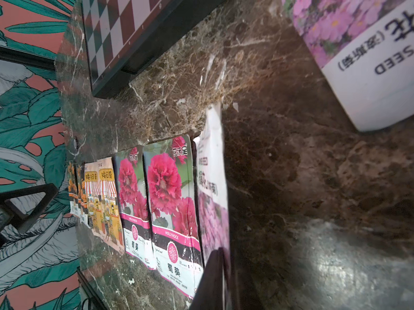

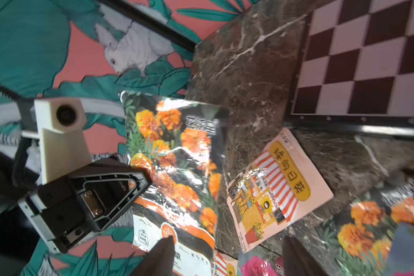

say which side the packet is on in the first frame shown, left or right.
left
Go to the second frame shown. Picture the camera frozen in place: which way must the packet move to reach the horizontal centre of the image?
left
